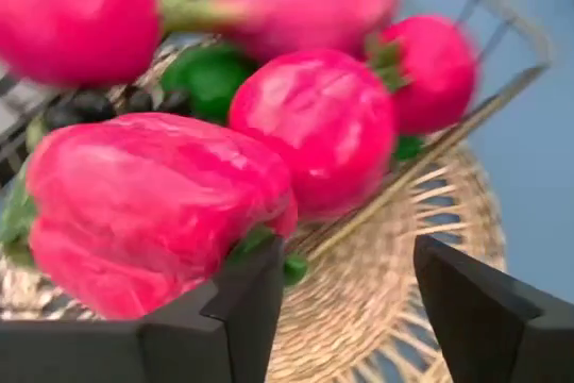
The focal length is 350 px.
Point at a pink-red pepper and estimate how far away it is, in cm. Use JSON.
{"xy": [146, 214], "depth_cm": 10.0}
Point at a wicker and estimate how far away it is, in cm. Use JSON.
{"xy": [400, 267], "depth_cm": 25.8}
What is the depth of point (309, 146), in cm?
13.4
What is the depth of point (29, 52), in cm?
14.4
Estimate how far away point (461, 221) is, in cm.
27.5
